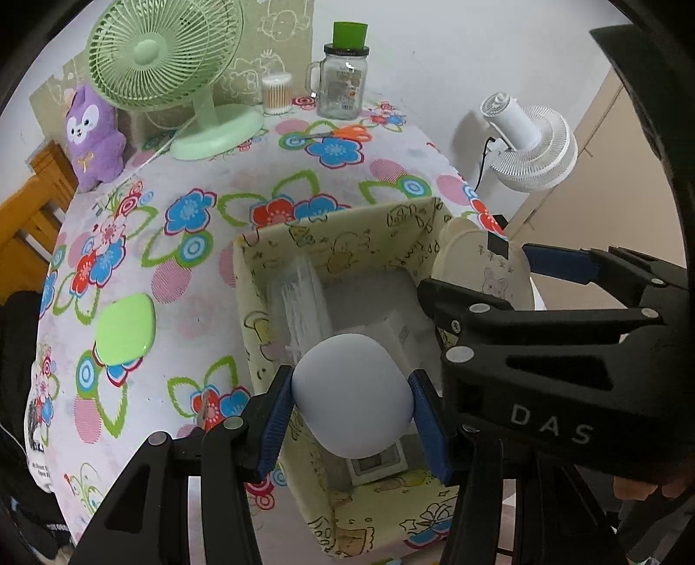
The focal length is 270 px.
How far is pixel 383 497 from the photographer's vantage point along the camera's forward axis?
14.1 cm

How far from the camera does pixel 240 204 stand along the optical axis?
290 millimetres

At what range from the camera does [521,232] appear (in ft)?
3.77

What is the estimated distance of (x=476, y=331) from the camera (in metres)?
0.07

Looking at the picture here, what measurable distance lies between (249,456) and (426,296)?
3.81 inches

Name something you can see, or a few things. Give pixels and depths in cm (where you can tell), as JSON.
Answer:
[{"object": "white floor fan", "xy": [529, 145], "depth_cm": 47.4}, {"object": "green desk fan", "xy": [173, 73]}, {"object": "yellow cartoon-print storage box", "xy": [329, 237], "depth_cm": 17.7}, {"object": "green rounded compact", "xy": [126, 327], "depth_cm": 20.9}, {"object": "purple plush toy", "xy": [93, 139]}, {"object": "cotton swab jar", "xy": [275, 93], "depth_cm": 35.1}]

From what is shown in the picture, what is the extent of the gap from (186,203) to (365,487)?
1.210 ft

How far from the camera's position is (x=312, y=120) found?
38.5 centimetres

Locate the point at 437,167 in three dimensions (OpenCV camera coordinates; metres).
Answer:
(0.133, -0.208, 0.356)

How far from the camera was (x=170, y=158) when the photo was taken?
12.89 inches

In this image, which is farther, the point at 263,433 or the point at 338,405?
the point at 338,405

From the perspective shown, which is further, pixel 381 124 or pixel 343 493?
pixel 381 124

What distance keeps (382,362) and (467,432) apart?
4.8 cm

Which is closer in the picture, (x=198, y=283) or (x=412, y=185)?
(x=198, y=283)

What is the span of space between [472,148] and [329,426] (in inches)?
37.30

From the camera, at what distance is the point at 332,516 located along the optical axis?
11.6cm

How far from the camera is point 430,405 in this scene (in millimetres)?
87

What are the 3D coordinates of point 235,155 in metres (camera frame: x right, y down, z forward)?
(-0.172, -0.222, 0.330)
